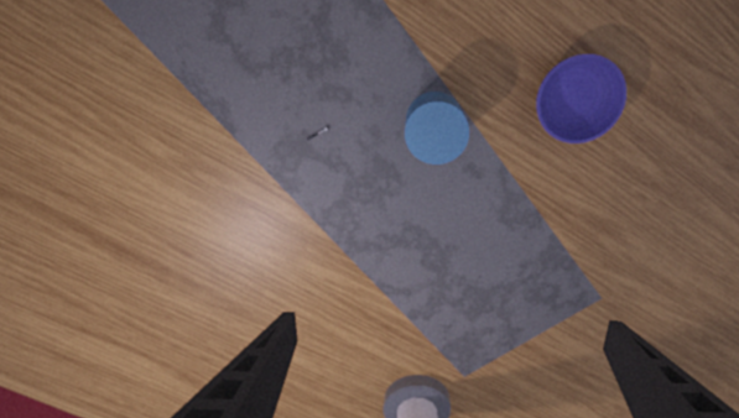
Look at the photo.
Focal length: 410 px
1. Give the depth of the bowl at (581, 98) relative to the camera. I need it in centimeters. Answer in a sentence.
The bowl at (581, 98) lies at roughly 38.4 cm from the camera.
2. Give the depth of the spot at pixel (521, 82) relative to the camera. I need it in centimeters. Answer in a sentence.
The spot at pixel (521, 82) lies at roughly 38.8 cm from the camera.
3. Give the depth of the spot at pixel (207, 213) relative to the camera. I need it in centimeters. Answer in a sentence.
The spot at pixel (207, 213) lies at roughly 48.8 cm from the camera.
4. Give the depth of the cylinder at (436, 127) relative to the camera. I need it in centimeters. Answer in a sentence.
The cylinder at (436, 127) lies at roughly 36.2 cm from the camera.
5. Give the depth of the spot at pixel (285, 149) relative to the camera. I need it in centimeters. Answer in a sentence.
The spot at pixel (285, 149) lies at roughly 44.5 cm from the camera.
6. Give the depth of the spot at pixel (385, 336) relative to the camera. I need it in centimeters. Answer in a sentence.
The spot at pixel (385, 336) lies at roughly 54.1 cm from the camera.
